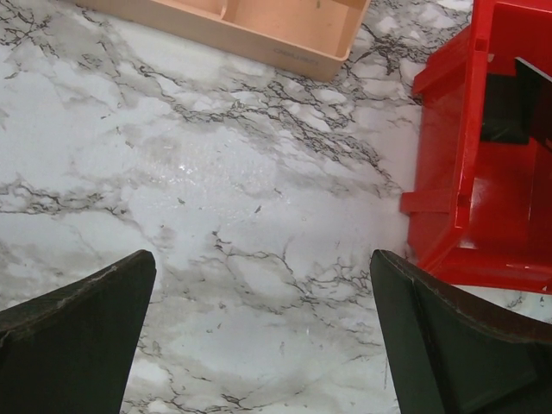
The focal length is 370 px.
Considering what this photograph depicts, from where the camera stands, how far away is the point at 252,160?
274 mm

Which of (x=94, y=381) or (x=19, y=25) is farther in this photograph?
(x=19, y=25)

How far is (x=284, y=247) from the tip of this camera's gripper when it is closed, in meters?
0.128

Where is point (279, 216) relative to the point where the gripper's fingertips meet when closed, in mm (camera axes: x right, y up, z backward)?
(8, 13, -127)

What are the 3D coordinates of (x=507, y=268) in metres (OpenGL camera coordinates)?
(0.155, -0.041, -0.245)

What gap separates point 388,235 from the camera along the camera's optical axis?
0.930 feet

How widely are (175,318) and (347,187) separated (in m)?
0.158

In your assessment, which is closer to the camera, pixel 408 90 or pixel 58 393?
pixel 58 393

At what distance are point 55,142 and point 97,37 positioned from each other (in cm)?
8.0

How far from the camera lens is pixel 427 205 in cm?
24.0

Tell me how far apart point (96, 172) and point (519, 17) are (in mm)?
289

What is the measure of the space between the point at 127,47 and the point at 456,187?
239mm

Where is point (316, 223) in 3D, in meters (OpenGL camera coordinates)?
(0.031, -0.013, -0.278)

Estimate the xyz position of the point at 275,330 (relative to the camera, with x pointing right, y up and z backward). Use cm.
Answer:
(0.0, -9.2, -27.5)

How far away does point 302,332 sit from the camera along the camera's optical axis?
277mm

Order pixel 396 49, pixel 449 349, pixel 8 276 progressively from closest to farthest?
pixel 449 349, pixel 8 276, pixel 396 49

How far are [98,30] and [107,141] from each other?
78mm

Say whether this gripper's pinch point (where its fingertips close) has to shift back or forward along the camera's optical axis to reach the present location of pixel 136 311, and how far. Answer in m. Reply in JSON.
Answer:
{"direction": "back", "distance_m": 0.020}

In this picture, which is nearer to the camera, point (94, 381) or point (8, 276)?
point (94, 381)

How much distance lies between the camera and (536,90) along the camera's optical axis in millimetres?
219

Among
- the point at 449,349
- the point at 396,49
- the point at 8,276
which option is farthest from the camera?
the point at 396,49

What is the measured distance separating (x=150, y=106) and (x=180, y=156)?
0.041 meters

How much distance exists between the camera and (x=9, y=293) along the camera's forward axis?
25.8cm

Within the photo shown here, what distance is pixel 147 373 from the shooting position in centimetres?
26.6

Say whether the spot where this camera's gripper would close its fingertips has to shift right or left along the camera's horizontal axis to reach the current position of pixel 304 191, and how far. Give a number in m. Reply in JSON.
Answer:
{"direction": "right", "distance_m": 0.026}

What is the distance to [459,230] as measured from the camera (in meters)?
0.208

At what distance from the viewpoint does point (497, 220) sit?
0.290 m
